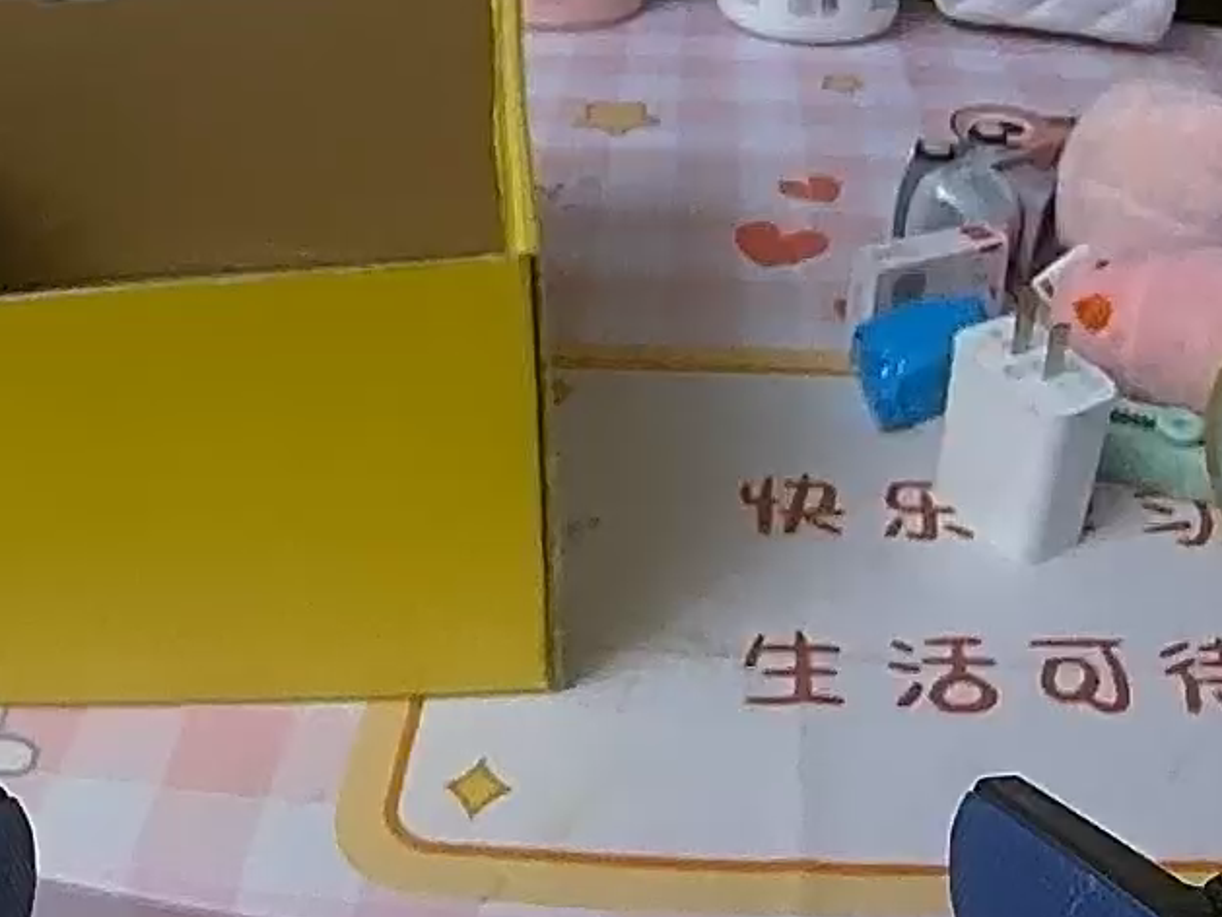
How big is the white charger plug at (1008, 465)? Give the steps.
Real size ≈ 6.2 cm
Endpoints: (984, 548), (1050, 328)
Size in pixels = √((1050 - 984)² + (548 - 328)²) = 230 px
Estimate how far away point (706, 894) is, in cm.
29.3
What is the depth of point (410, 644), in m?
0.330
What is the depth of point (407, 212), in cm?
49.5
